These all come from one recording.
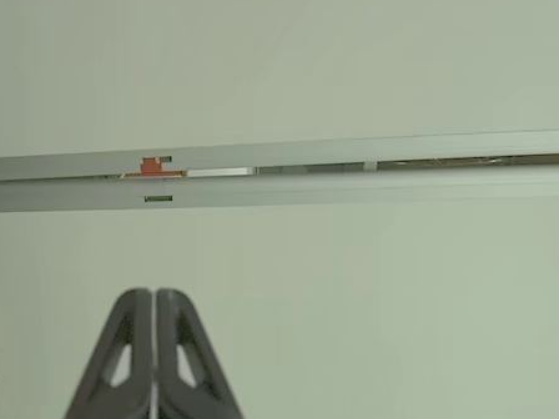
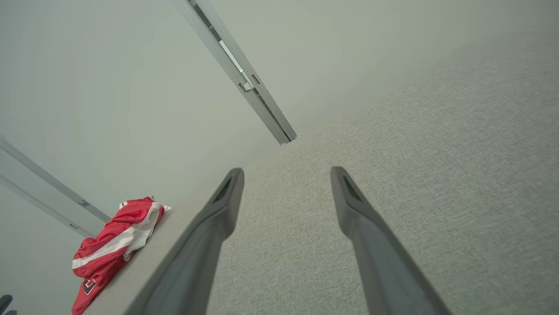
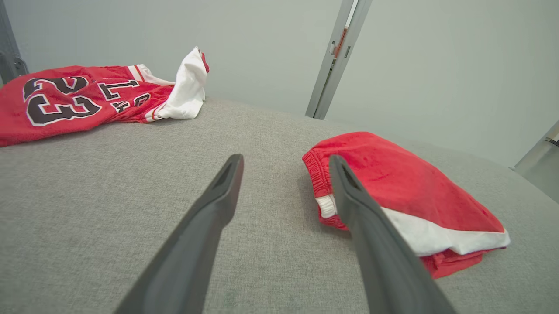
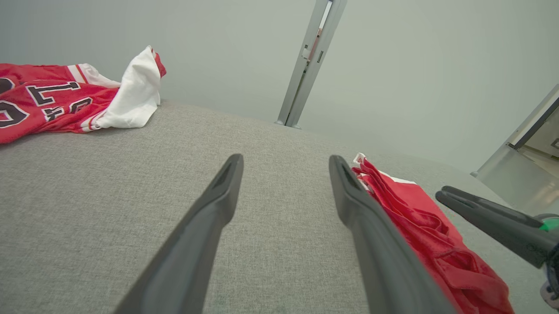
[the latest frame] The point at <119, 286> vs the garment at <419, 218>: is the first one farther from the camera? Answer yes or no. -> No
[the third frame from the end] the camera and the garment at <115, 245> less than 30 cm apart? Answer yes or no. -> No
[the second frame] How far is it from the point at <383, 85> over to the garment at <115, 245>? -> A string stretched from the point at <383, 85> to the garment at <115, 245> would measure 85 cm.
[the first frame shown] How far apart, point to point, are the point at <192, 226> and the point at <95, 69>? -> The distance from the point at <192, 226> to the point at <95, 69> is 23 cm.
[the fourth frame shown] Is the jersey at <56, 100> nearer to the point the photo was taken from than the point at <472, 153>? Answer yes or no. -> Yes
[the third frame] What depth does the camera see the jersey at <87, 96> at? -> The jersey at <87, 96> lies at roughly 28 cm from the camera.
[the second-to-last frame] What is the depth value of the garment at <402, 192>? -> The depth of the garment at <402, 192> is 19 cm.
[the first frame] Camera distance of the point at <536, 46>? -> Looking through the camera, the point at <536, 46> is about 76 cm away.
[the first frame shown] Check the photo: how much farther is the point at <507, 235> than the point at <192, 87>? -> The range offset of the point at <507, 235> beyond the point at <192, 87> is 18 cm.
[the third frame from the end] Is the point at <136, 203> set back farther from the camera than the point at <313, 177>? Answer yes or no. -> Yes
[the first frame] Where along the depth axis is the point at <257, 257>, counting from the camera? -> The distance from the camera to the point at <257, 257> is 82 cm.
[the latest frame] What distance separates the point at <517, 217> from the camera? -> The point at <517, 217> has a depth from the camera of 16 cm.
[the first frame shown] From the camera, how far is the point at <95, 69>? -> Seen from the camera, the point at <95, 69> lies at a depth of 67 cm.
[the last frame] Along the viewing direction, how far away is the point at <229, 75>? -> Along the camera's viewing axis, the point at <229, 75> is 66 cm out.
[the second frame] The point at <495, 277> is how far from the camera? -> The distance between the lens and the point at <495, 277> is 14 cm.
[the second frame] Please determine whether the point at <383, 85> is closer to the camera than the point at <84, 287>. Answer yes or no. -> No
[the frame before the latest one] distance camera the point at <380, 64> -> The point at <380, 64> lies at roughly 69 cm from the camera.
